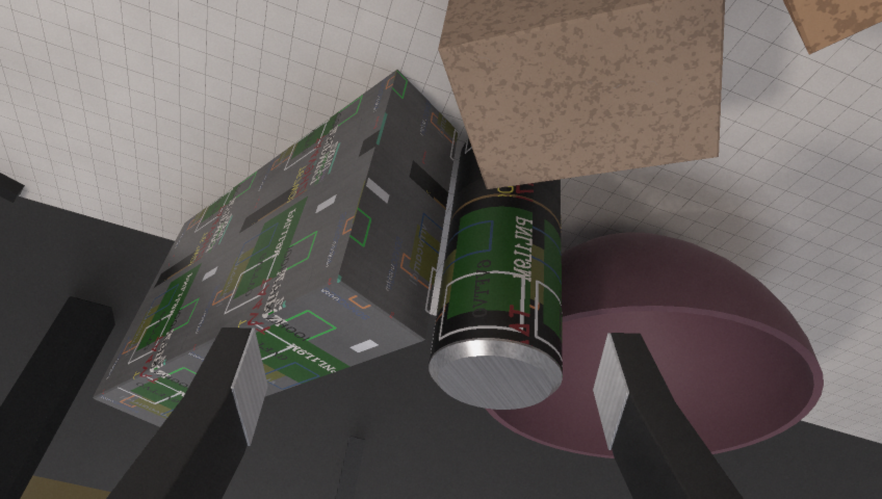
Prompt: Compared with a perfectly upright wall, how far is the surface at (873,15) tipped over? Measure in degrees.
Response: Approximately 90°

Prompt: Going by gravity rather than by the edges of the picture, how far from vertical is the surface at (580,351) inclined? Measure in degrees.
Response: Approximately 37°

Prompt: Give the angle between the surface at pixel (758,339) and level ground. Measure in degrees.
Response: Approximately 60°

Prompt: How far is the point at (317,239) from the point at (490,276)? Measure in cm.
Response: Approximately 7.0 cm

